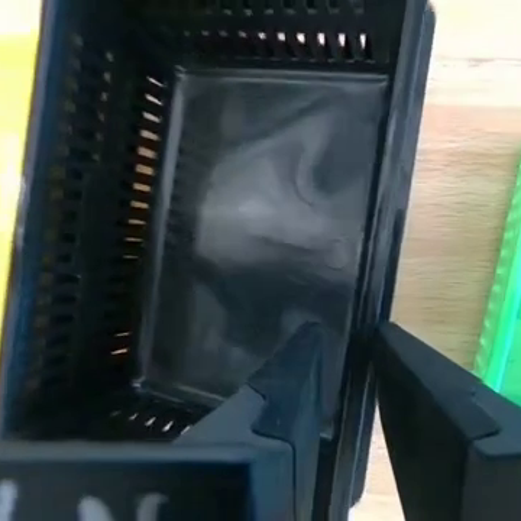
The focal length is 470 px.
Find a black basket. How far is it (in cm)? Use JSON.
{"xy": [223, 128], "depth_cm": 18.8}
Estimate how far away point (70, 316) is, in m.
0.151
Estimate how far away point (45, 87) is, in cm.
12.9
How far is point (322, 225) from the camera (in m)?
0.183
